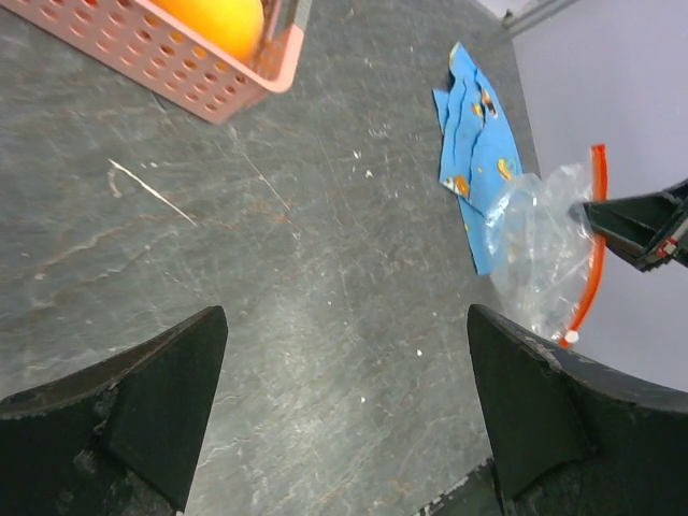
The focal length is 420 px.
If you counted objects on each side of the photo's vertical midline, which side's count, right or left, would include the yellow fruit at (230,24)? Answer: left
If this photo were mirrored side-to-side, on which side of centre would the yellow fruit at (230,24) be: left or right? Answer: right
